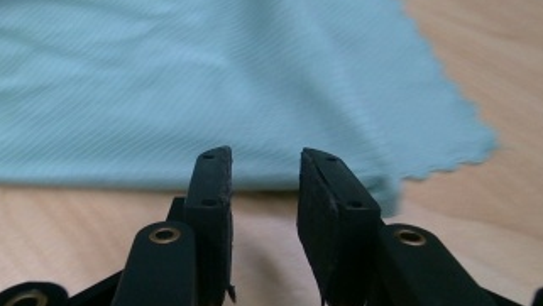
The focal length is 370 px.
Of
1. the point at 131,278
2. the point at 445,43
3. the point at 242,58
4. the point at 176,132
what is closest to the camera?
the point at 131,278

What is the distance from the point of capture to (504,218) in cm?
14.7

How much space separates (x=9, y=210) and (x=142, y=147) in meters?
0.052

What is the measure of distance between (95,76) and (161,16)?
49 mm

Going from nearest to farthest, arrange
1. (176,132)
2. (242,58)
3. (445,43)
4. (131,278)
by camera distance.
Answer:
1. (131,278)
2. (176,132)
3. (242,58)
4. (445,43)

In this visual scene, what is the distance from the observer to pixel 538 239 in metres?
0.145

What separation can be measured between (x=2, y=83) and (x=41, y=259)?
85 mm

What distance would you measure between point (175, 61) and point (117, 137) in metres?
0.047

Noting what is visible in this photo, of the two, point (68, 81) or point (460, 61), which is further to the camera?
point (460, 61)

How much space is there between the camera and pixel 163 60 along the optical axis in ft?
0.546

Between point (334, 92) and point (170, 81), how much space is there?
72mm

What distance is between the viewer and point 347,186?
0.272ft

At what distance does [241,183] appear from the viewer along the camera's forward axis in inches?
5.29

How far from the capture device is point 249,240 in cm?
12.9

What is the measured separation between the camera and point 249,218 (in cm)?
13.3

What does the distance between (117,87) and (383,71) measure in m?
0.121

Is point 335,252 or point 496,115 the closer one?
point 335,252

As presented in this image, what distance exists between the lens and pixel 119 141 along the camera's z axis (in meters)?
0.141

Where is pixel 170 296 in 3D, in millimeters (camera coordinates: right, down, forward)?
(-15, 22, 53)

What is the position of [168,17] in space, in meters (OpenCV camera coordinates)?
(-0.052, -0.068, 0.182)

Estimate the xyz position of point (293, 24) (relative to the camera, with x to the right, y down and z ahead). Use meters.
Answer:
(0.011, -0.064, 0.189)

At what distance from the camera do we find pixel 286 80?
169 millimetres
